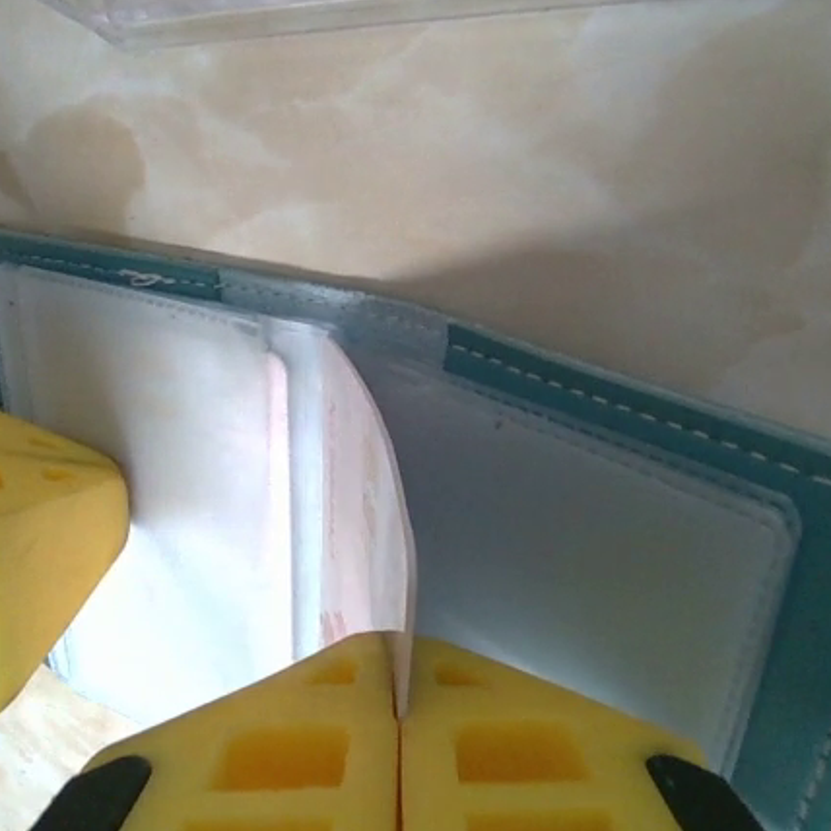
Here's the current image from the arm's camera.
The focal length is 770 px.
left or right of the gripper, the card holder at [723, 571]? Right.
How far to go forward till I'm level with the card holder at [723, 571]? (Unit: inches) 0.3 in.
